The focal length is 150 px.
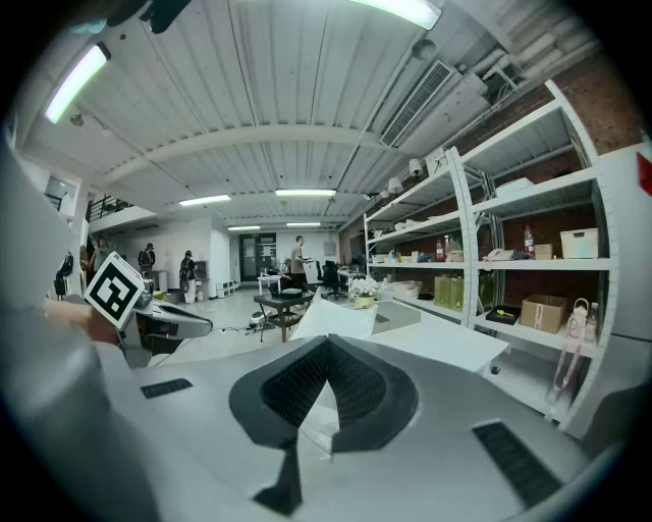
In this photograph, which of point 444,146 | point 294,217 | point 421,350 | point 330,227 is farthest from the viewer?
point 330,227

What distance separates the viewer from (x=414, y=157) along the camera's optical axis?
2155 millimetres

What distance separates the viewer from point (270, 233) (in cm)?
584.1

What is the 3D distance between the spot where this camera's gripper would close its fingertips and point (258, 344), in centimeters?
226.4

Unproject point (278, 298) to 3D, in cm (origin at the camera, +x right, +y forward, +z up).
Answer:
(-60.1, 186.6, -46.6)

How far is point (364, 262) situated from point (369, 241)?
2.883 ft

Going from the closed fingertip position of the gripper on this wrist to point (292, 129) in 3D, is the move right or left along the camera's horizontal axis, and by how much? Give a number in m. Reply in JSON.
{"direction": "left", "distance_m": 0.420}

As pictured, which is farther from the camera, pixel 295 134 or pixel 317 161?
pixel 317 161

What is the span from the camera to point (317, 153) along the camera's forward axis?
88.70 inches

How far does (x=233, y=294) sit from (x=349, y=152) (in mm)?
5774

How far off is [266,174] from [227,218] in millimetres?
3321

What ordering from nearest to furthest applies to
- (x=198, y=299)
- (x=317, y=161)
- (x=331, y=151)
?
(x=331, y=151), (x=317, y=161), (x=198, y=299)

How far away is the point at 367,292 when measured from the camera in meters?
0.84

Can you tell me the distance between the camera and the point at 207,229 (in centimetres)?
430.8

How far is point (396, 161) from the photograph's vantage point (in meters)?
2.42

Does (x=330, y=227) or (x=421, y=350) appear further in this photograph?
(x=330, y=227)

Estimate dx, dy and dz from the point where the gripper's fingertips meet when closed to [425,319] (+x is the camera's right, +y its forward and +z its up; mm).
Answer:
(478, 530, -225)

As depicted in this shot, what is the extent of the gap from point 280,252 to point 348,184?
400.2 cm

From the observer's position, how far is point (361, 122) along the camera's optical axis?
5.339 feet

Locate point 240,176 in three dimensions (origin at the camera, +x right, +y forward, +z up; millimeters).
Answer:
(-1733, 2669, 1712)

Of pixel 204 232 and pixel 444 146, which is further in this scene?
pixel 204 232

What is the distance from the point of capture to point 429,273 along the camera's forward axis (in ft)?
6.87

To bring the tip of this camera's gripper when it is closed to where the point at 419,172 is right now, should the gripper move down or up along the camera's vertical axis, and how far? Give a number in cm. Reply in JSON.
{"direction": "up", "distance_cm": 109.3}

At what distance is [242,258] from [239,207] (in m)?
2.22

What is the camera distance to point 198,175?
2.27 m

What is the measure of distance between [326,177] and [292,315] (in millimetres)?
2760

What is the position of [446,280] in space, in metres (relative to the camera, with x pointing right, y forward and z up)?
(1.090, 1.186, -0.178)
